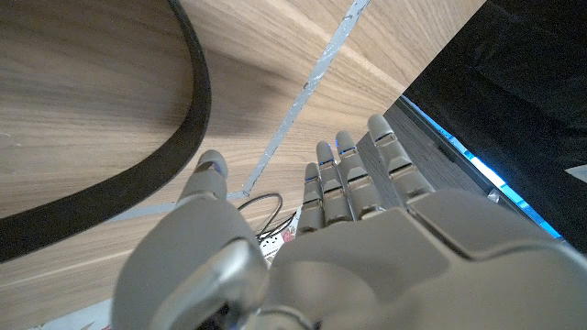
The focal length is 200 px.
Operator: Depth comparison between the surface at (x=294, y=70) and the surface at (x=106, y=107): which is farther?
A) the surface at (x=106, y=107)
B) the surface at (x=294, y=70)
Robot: B)
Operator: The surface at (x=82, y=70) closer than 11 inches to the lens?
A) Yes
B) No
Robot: A)
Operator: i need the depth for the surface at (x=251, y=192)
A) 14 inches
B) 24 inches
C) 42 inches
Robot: A)
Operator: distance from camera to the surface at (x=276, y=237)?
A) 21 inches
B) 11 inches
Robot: A)
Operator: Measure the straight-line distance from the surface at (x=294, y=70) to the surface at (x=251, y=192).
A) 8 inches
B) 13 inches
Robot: A)
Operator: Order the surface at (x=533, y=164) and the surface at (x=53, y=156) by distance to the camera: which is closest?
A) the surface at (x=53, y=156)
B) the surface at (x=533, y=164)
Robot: A)
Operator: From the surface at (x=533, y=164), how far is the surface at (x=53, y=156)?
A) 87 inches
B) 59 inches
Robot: B)
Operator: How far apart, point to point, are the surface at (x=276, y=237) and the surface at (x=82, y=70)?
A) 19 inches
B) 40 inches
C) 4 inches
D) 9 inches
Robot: A)
